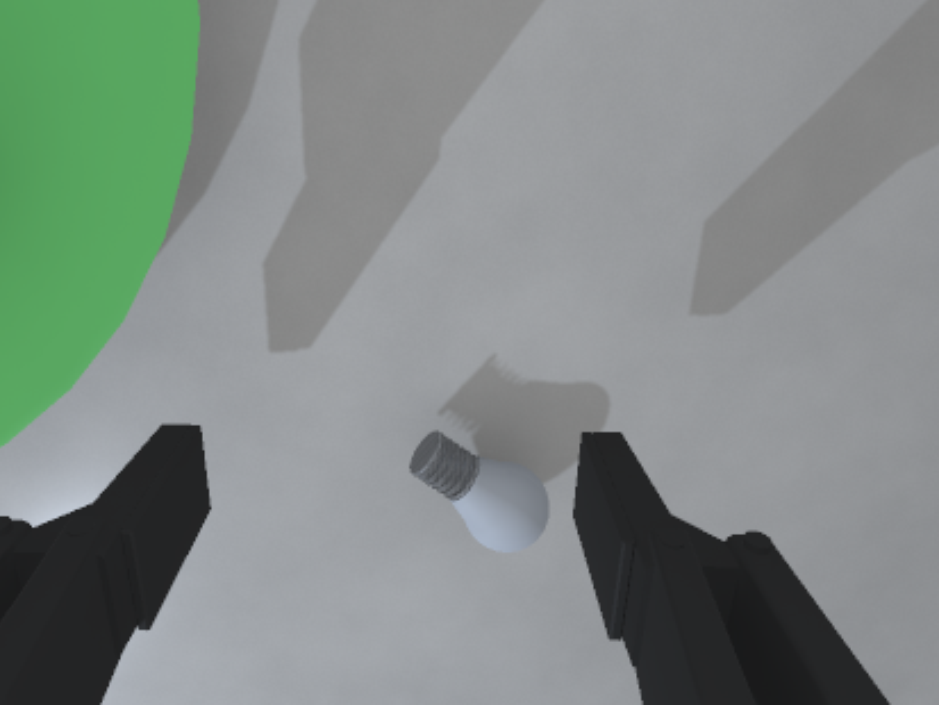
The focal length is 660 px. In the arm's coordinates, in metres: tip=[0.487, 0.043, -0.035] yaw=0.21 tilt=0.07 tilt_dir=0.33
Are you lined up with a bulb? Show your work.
Bulb: pixel (485, 492)
Spot straight below the gripper: (390, 409)
Offset right in the image ~ 0.026 m
Offset up in the image ~ -0.015 m
Image right, in the arm's axes = (cos(yaw), sin(yaw)) = (cos(0.21), sin(0.21)) = (0.978, 0.208)
Image up, in the arm's axes = (-sin(yaw), cos(yaw)) = (-0.208, 0.978)
Move = offset right * image right + offset up * image up = 0.026 * (0.978, 0.208) + (-0.015) * (-0.208, 0.978) = (0.029, -0.009) m
Target = tip + move = (0.487, 0.043) + (0.029, -0.009) = (0.516, 0.034) m
Distance to move = sqrt(0.029**2 + (-0.009)**2) = 0.030 m
Lined up (within 0.02 m)? 0.030 >= 0.02, so no
